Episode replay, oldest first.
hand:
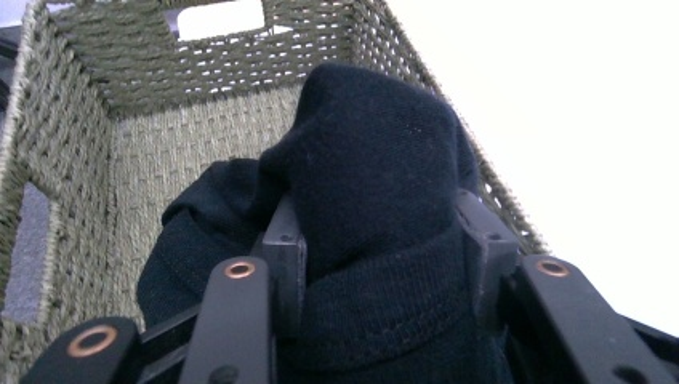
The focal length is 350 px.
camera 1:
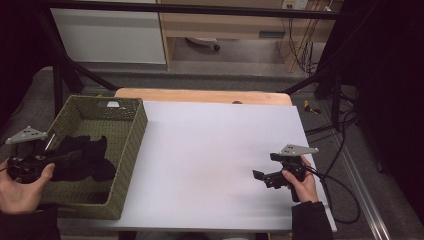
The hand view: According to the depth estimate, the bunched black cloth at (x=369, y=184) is 3.3 inches from the camera.
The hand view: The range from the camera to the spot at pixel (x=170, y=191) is 11.8 inches.
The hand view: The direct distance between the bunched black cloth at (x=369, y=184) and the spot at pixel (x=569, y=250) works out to 11.7 inches.
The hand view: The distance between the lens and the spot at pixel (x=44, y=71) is 9.2 inches.
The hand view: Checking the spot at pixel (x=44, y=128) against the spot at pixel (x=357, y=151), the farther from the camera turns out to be the spot at pixel (x=44, y=128).
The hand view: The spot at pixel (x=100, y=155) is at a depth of 11.4 inches.
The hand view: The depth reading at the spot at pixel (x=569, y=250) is 11.9 inches.
